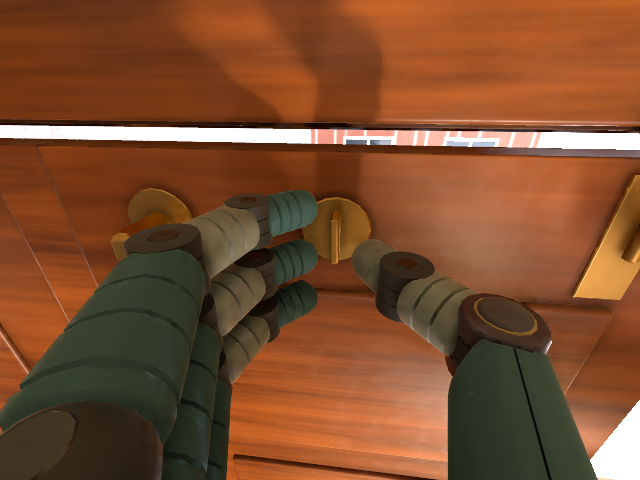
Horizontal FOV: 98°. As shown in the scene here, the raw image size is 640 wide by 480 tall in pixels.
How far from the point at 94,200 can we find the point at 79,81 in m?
0.099

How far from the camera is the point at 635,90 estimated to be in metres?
0.181

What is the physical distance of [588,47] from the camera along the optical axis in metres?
0.174

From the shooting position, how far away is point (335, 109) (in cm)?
20.4

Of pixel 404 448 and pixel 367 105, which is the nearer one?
pixel 367 105

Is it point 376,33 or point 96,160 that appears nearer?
point 376,33

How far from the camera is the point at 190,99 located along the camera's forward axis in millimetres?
212

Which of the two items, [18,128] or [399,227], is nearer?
[399,227]

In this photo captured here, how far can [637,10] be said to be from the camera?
0.164 m

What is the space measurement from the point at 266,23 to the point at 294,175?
0.333 ft

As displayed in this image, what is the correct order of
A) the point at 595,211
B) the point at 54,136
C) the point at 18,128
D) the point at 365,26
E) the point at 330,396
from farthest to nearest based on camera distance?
the point at 54,136, the point at 18,128, the point at 330,396, the point at 595,211, the point at 365,26

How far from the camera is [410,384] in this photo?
0.314m

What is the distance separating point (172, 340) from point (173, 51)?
0.701 ft

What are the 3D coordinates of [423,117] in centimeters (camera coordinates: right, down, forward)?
(7.4, -8.8, 20.1)

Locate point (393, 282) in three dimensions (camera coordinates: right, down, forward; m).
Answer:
(0.041, 0.023, 0.155)

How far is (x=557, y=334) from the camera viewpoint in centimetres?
26.2

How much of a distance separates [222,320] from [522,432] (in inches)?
4.79

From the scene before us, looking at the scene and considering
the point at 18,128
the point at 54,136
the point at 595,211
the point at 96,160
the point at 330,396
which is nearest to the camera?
the point at 595,211

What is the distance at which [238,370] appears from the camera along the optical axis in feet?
0.519

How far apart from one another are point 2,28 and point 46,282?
241 mm

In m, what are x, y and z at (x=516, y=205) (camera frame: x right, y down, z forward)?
(0.154, -0.027, 0.220)

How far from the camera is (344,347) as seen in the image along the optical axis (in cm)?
29.9

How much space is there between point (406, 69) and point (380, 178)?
0.245 ft
